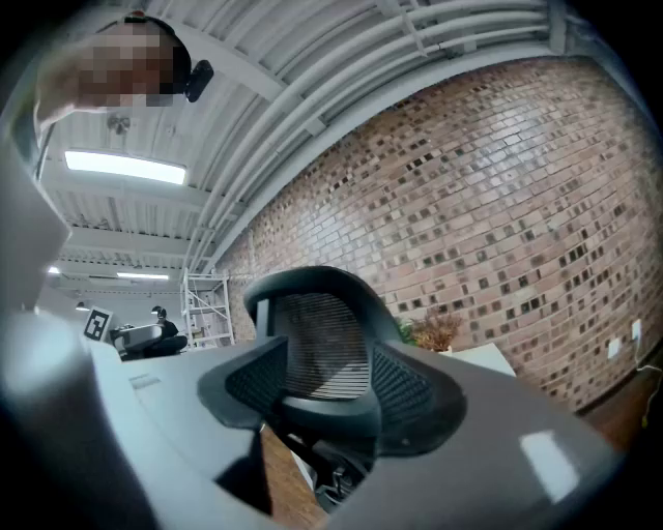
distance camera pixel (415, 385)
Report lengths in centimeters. I'd say 4.8 centimeters.
